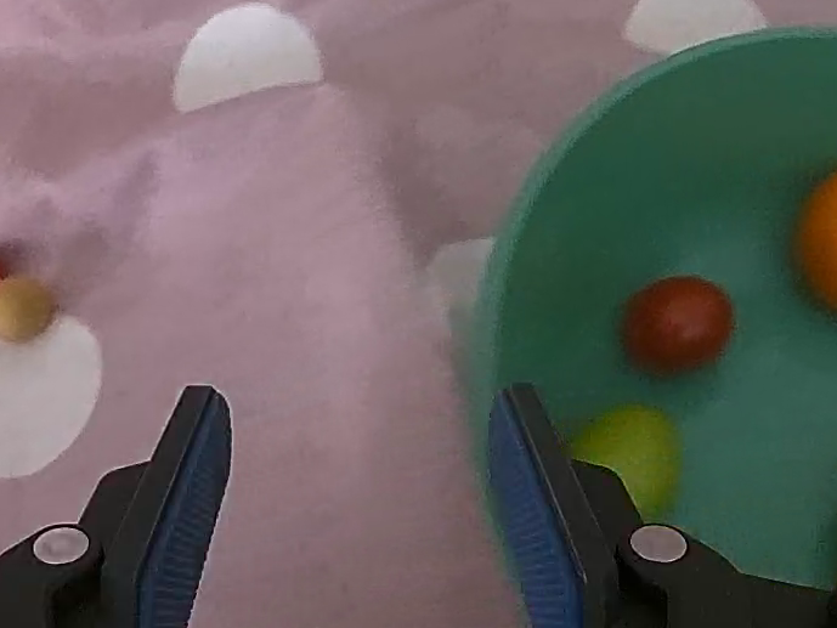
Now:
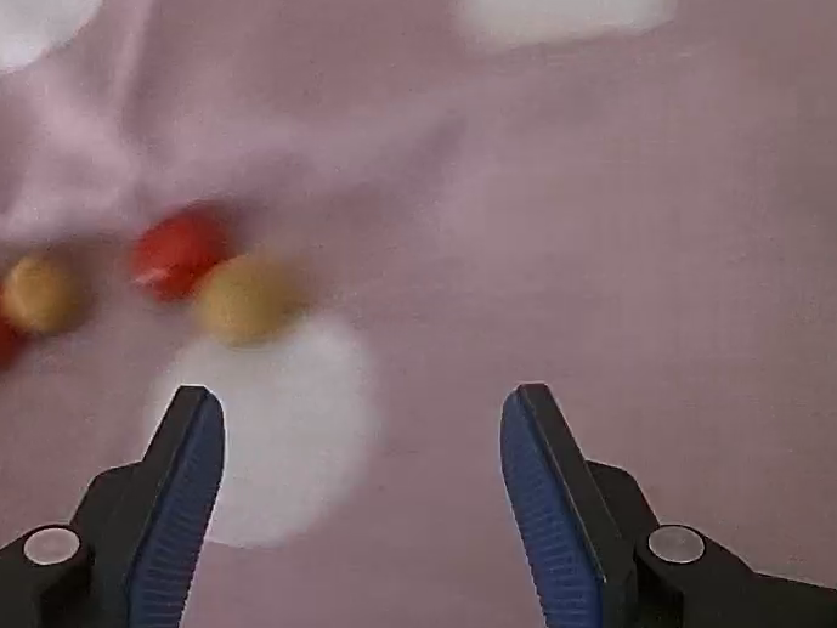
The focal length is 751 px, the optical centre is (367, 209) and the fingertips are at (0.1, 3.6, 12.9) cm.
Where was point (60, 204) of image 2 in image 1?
out of view
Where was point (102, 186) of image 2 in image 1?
out of view
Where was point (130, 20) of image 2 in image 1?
out of view
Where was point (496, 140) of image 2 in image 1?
[178, 174]
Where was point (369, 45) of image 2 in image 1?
[99, 121]
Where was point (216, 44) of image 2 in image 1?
out of view
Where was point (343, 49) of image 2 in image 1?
[80, 126]
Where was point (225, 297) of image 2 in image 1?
out of view
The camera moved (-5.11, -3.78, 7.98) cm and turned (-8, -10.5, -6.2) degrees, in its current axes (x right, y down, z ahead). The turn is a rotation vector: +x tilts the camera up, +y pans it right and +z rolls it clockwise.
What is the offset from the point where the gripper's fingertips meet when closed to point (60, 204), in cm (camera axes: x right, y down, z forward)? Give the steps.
In image 1: out of view, so can't triangulate
Depth ≈ 22.8 cm
Right of the camera ≈ -9.9 cm
Down from the camera ≈ -0.2 cm
Offset = (right, down, depth) − fingertips = (-9.9, -0.2, 22.8) − (0.1, 3.6, 12.9) = (-10.0, -3.8, 9.9) cm
Would the fingertips close on that exact spot? no
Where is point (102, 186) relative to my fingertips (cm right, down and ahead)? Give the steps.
In image 1: out of view, so can't triangulate
Depth ≈ 22.4 cm
Right of the camera ≈ -8.3 cm
Down from the camera ≈ -0.7 cm
Offset = (right, down, depth) − fingertips = (-8.3, -0.7, 22.4) − (0.1, 3.6, 12.9) = (-8.4, -4.3, 9.5) cm
Would the fingertips close on that exact spot? no
